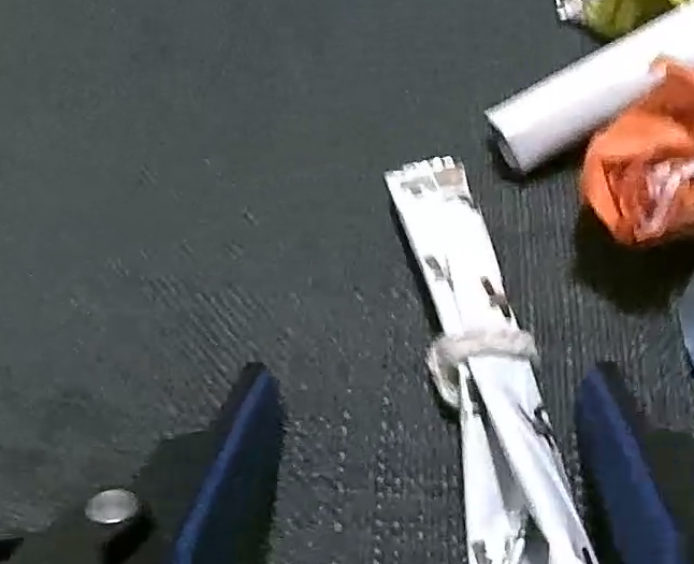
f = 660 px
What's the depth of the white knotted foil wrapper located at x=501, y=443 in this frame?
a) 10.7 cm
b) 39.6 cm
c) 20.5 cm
a)
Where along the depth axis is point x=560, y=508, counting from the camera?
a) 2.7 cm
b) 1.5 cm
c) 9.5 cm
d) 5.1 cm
c)
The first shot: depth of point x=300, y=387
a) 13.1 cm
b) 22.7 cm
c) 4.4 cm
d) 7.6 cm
a)
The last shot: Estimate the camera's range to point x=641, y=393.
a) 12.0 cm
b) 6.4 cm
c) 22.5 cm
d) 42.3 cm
a)
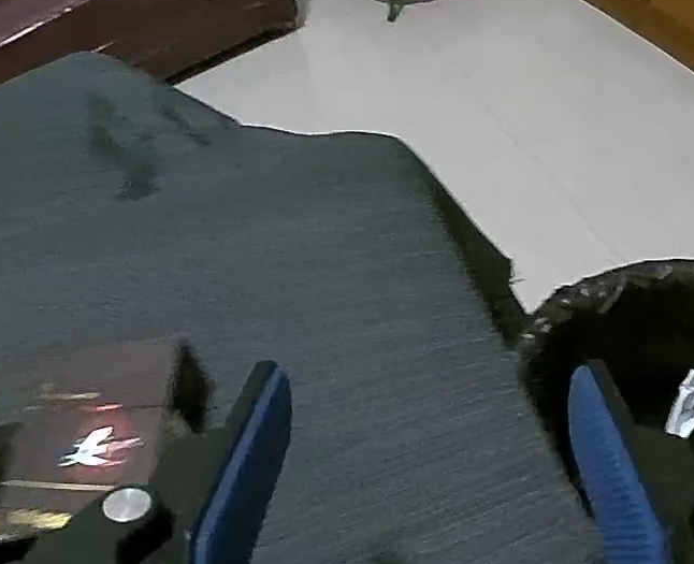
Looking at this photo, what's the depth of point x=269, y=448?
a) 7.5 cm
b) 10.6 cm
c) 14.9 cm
b)
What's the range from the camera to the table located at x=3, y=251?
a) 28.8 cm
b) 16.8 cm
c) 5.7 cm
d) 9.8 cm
a)
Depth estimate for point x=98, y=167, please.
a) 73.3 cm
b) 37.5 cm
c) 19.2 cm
b)
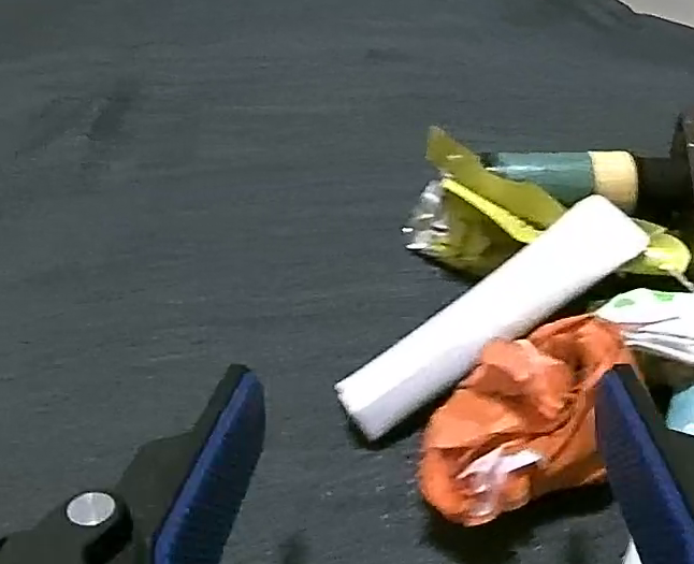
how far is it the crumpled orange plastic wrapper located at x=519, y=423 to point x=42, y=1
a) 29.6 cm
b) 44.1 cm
b)
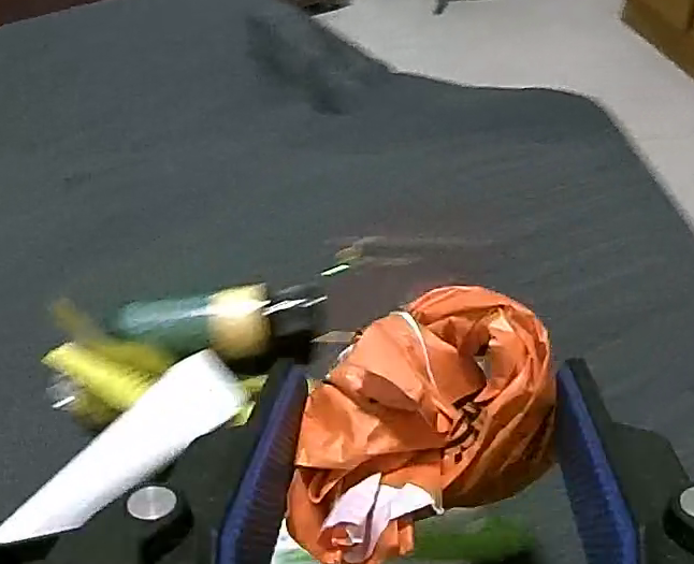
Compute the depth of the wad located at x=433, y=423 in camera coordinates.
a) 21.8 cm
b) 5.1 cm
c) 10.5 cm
c)
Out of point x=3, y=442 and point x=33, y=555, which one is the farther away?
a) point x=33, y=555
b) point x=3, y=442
b)
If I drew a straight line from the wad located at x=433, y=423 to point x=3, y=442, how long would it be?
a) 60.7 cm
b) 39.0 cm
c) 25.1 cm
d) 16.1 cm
d)
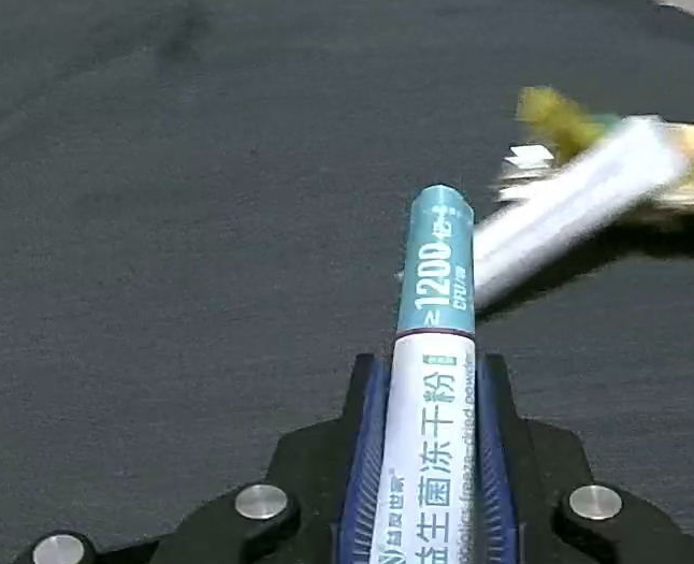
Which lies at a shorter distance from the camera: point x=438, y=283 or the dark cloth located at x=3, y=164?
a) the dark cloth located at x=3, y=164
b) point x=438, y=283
b)
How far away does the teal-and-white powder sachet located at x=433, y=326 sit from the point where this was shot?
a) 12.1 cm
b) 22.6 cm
a)
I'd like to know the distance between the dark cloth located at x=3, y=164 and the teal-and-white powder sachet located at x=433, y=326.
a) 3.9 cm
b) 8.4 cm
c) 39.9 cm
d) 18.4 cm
d)
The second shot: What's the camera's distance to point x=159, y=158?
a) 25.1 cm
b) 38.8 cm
b)
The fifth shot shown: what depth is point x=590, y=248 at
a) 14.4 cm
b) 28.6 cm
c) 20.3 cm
c)
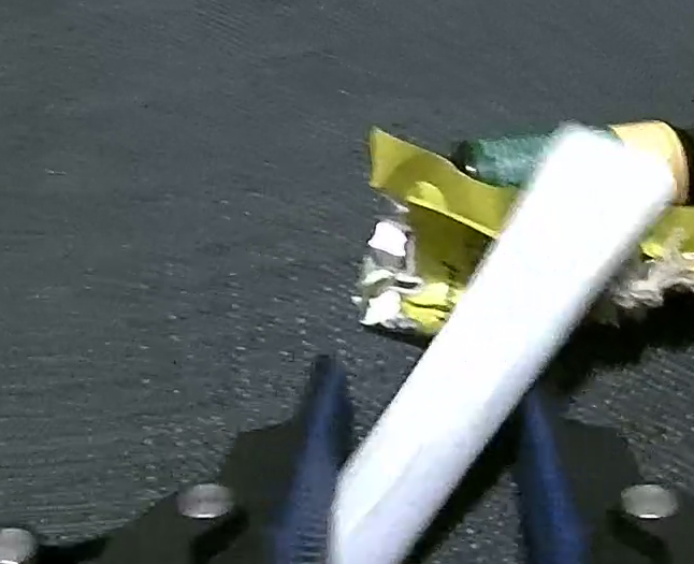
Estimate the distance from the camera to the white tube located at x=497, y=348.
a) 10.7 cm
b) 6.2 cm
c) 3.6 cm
a)
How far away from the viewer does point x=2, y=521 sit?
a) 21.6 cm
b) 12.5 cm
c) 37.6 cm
b)
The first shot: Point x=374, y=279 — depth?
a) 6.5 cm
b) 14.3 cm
b)
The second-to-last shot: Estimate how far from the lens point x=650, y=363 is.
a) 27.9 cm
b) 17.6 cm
b)
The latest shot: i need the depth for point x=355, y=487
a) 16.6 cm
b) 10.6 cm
b)
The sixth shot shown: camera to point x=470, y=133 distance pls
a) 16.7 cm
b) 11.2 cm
a)
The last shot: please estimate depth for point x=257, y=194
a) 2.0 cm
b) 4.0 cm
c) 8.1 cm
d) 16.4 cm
d)
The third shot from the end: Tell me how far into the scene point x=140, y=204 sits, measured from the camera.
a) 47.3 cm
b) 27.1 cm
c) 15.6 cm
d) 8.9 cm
b)
